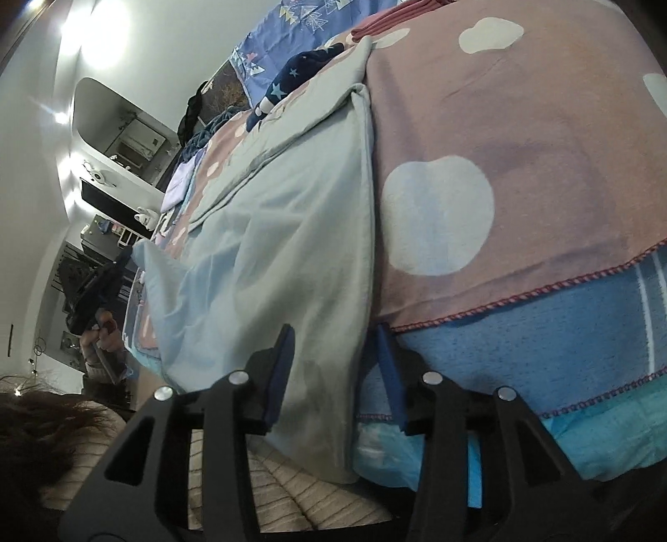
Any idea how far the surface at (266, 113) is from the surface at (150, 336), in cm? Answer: 70.4 centimetres
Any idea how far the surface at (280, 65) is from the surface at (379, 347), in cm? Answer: 138.6 centimetres
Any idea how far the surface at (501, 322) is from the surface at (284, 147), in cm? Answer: 30.0 centimetres
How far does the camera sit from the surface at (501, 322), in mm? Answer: 83 millimetres
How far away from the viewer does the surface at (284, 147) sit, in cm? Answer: 29.6 centimetres
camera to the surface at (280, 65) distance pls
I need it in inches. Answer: 38.9 inches
